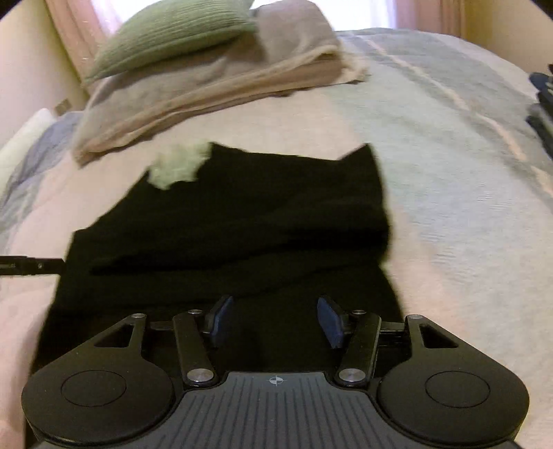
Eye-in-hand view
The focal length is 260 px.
Check: the green pillow at (173, 35) nearer than 20 cm to camera? Return a boolean.

false

Estimate depth: the point at (254, 104).

46.6 cm

Is the camera closer to the black garment at (242, 214) than to the small pale green cloth at (176, 166)? Return a boolean.

true

Report the point-to-point distance between the folded beige blanket at (207, 86) and the black garment at (242, 214).

34.4 cm

Compared with the bed cover at (449, 173), is the folded beige blanket at (207, 86) closer to the camera? Return a boolean.

false

Camera distance of the point at (480, 169)?

25.5 cm

Tell me the distance from the viewpoint to the point at (249, 312).

19.2 cm

